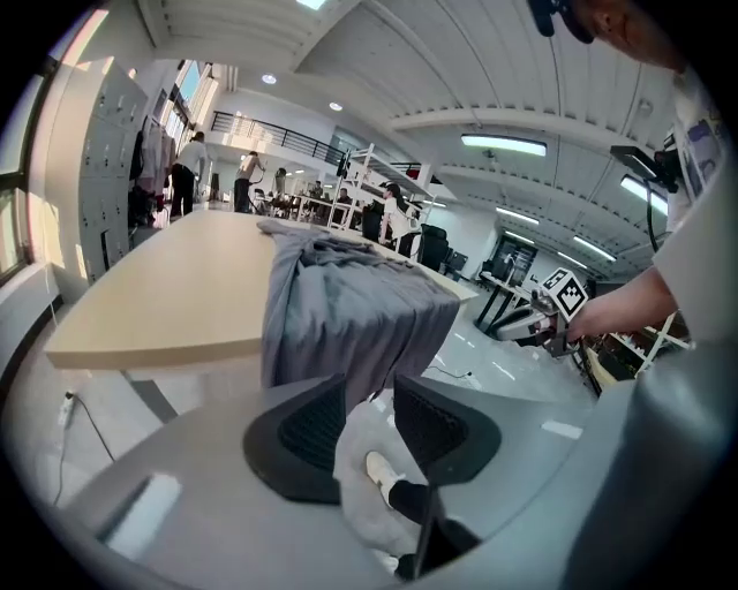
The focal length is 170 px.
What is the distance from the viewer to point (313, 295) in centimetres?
21.0

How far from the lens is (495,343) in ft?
6.799

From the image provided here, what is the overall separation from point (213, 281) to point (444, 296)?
484 mm

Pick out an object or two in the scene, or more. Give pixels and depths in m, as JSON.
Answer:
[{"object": "draped robe", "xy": [347, 299], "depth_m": 0.250}]

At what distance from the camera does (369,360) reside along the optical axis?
0.895ft

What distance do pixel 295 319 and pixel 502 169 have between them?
447.8cm

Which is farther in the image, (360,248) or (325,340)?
(360,248)

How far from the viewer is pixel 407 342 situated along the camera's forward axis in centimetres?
33.9

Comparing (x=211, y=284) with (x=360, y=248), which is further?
(x=360, y=248)

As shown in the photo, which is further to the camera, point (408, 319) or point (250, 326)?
point (408, 319)

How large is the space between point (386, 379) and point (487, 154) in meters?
3.239

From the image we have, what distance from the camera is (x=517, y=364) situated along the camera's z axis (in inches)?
67.50

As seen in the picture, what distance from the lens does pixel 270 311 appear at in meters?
0.173

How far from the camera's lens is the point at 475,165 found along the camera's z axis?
9.556 feet

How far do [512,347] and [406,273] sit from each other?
2.798 metres

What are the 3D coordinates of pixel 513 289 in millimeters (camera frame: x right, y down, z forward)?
(1916, -39, 1862)

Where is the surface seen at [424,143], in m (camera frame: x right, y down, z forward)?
(1.216, -3.088, 2.834)

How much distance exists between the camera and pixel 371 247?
656 mm
